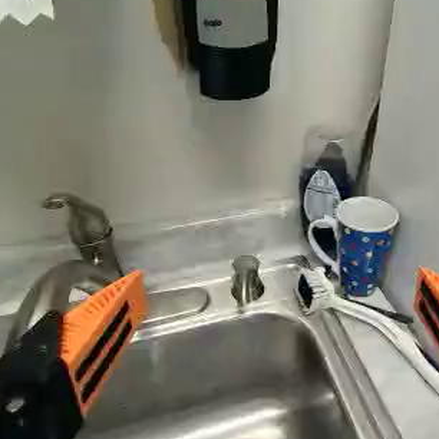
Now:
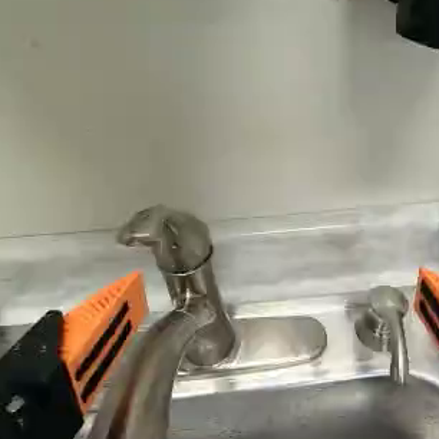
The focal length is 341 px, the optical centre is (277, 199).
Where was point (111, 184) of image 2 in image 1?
[41, 201]
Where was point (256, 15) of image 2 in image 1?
[130, 86]
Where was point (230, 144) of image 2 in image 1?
[126, 166]
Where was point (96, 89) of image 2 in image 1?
[29, 135]
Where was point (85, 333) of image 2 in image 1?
on the gripper
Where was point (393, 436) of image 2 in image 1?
[268, 368]
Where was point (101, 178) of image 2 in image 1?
[33, 198]
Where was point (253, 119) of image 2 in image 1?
[139, 149]
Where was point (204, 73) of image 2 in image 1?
[102, 121]
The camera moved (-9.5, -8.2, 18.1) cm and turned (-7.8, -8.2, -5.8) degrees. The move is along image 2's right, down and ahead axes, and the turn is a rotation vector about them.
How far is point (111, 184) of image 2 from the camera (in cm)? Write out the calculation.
Match in image 1: (41, 201)
Lens distortion: small
With the camera's turn undone = (41, 201) rotated by (7.8, 8.2, 5.8) degrees = (108, 136)
Disparity in y = 136 − 184 = -48 px
Pixels from centre = 136 − 199 = -63 px
Depth = (focal length × move down − pixels from centre × move ahead) / disparity = (341 × (-8.2) − (-63) × 18.1) / (-48) = (-2796.2 − (-1140.3)) / (-48) = -1655.9 / (-48) = 34.5 cm
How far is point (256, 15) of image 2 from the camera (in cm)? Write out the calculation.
Match in image 1: (130, 86)
Lens distortion: small
With the camera's turn undone = (130, 86) rotated by (7.8, 8.2, 5.8) degrees = (193, 26)
Disparity in x = 193 − 256 = -63 px
Pixels from centre = 193 − 277 = -84 px
Depth = (focal length × move right − pixels from centre × move ahead) / disparity = (341 × (-9.5) − (-84) × 18.1) / (-63) = (-3239.5 − (-1520.4)) / (-63) = -1719.1 / (-63) = 27.3 cm
